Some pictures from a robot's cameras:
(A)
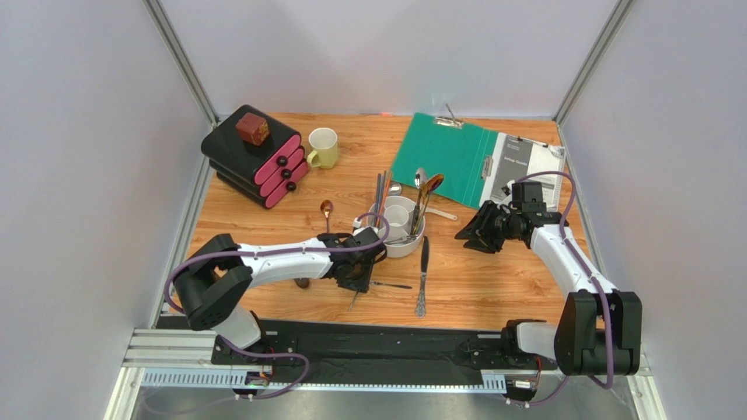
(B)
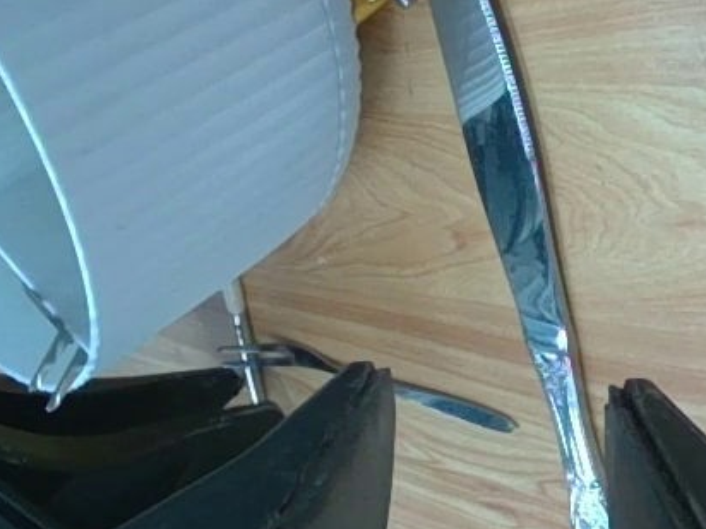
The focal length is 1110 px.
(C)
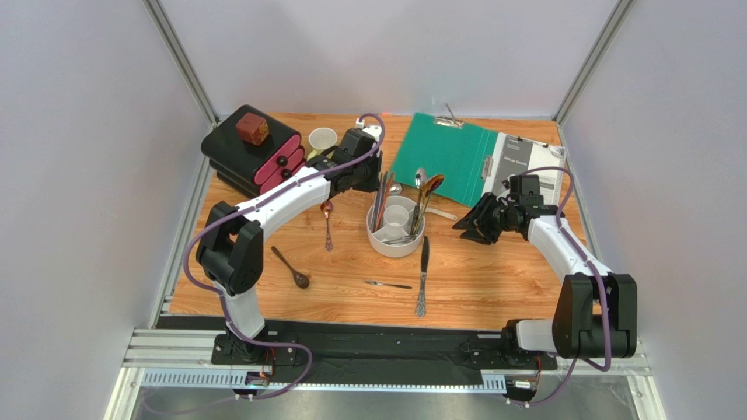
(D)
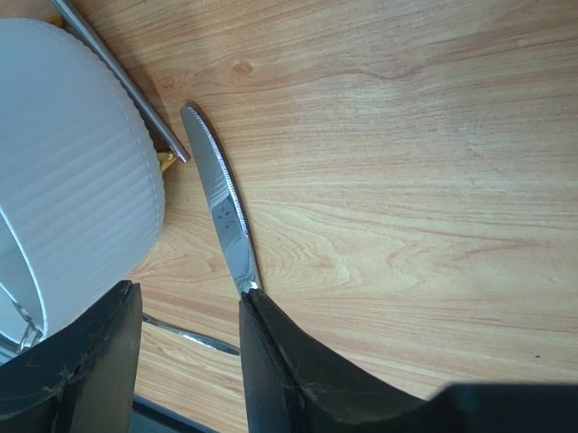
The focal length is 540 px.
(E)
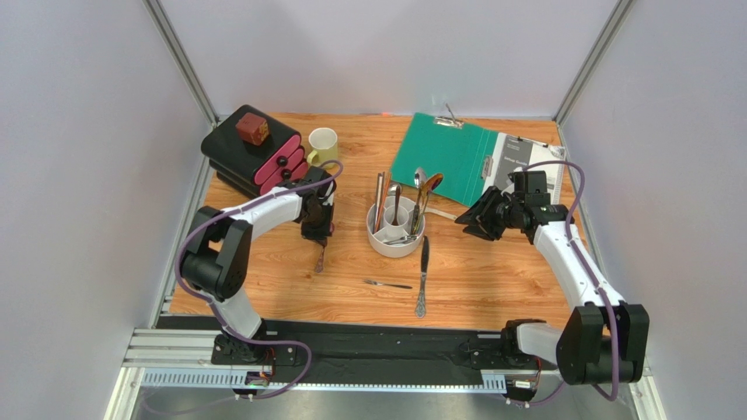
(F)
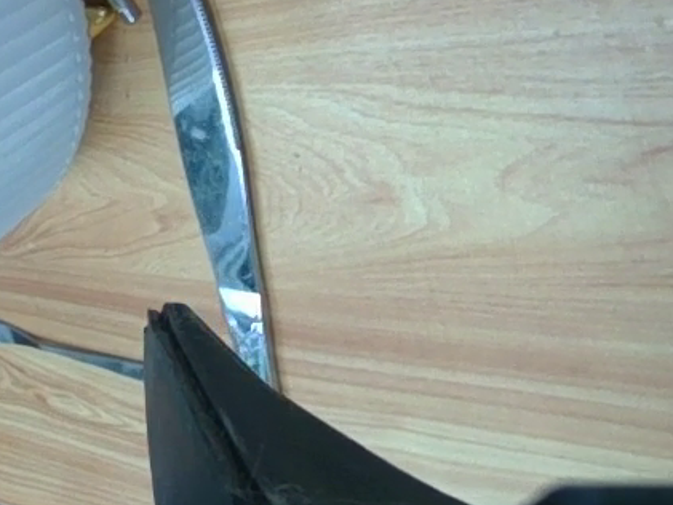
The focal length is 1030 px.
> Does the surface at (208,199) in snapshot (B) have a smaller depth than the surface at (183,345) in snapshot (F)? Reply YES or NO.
NO
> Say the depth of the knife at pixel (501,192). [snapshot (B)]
26.2 cm
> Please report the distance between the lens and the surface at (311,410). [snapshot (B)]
12.5 cm
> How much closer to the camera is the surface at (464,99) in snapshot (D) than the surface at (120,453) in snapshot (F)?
21.9 cm
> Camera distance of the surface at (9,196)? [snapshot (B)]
25.7 cm
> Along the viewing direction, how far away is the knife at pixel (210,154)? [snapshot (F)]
28.6 cm
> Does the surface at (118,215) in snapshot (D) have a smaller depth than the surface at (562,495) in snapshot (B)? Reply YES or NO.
YES
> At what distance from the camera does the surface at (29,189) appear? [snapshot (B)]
26.0 cm
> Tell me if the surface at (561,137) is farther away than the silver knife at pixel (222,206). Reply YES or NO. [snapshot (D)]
NO
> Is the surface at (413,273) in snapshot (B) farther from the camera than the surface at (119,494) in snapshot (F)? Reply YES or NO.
NO
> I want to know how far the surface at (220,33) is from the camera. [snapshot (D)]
20.9 cm
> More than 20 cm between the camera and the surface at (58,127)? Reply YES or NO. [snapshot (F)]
YES
